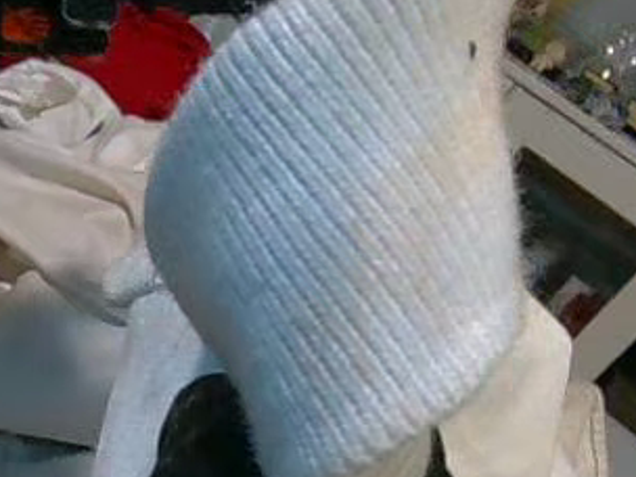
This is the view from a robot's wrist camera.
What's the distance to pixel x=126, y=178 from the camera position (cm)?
It's roughly 39.5cm from the lens.
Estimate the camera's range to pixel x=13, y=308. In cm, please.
33.6cm from the camera.
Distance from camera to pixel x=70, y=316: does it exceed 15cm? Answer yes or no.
Yes
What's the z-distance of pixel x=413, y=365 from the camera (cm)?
It's about 5.7cm away.
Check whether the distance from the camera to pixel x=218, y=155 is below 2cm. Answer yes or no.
No
